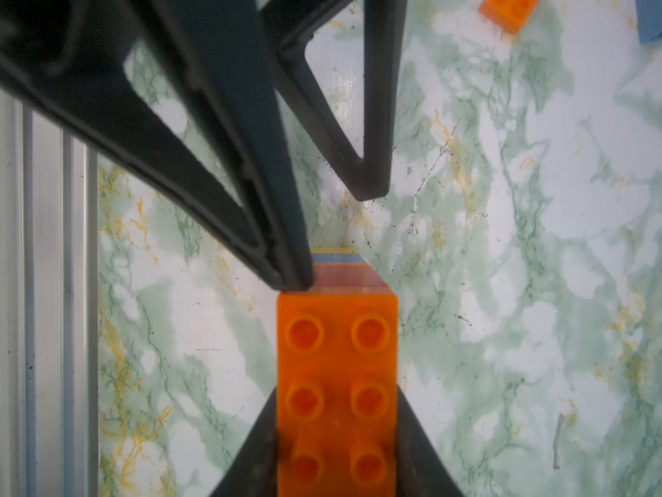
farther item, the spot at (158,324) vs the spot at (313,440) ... the spot at (158,324)
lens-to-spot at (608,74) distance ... 0.205 meters
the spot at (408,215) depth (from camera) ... 0.207 meters
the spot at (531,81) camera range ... 0.203 meters
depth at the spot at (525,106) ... 0.204 meters
